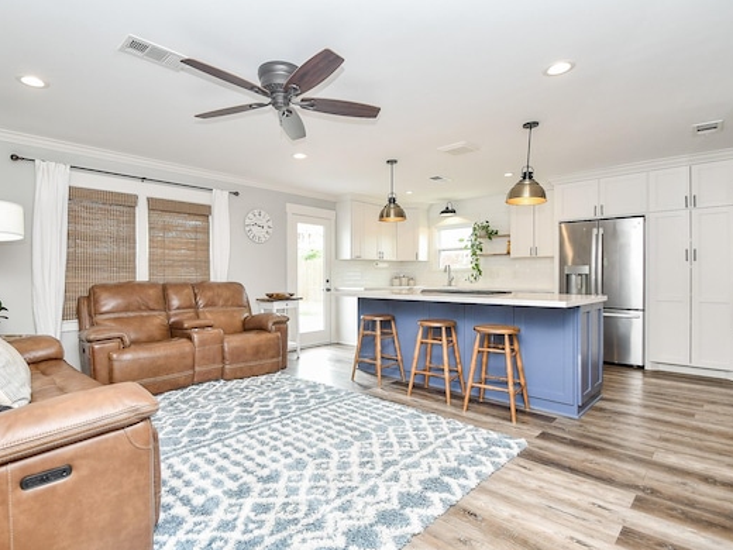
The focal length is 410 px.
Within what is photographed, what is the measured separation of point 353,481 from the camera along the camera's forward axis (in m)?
2.24

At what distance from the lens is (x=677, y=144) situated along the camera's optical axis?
4.25 m

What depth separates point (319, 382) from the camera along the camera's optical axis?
13.8 ft

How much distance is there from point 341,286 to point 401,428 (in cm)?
397

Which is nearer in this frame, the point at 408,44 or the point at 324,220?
the point at 408,44

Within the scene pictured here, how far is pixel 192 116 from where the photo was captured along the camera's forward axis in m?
3.25

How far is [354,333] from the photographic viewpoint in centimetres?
656

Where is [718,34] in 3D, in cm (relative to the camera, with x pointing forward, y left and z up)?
(224, -184, 127)

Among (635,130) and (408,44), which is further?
(635,130)

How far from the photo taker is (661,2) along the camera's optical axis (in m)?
1.96

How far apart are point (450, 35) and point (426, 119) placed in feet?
3.87

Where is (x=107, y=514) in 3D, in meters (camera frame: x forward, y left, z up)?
(1.45, 0.92, -0.85)

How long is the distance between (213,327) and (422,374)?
7.51 feet

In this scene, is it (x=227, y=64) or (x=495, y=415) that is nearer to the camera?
(x=227, y=64)

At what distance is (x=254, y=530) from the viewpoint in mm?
1807

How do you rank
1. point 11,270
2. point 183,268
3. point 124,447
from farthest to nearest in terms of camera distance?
1. point 183,268
2. point 11,270
3. point 124,447

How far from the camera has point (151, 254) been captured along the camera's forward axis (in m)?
4.61

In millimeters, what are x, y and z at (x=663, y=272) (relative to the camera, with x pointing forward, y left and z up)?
(4921, -3389, 32)

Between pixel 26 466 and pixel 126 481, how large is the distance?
12.7 inches

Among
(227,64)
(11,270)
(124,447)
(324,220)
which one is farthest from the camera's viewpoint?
(324,220)

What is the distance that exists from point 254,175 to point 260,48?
10.3ft

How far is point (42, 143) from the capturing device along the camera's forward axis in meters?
3.77

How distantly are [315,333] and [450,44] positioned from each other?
489 centimetres
